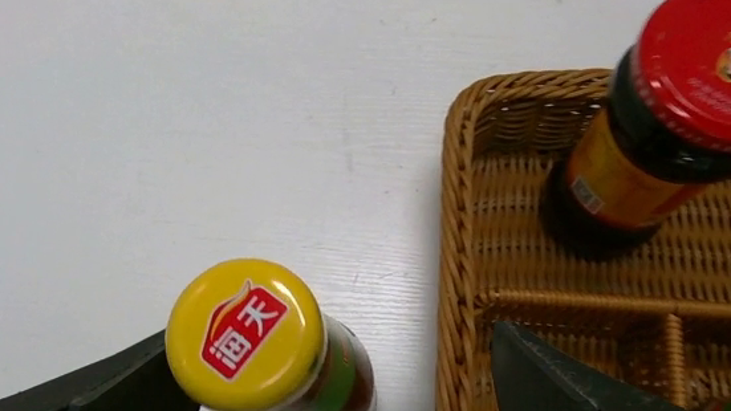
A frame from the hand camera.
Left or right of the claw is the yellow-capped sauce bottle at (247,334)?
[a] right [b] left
b
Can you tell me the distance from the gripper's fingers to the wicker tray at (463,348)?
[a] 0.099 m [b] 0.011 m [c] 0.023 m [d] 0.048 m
a
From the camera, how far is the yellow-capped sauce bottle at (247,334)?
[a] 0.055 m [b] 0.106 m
b
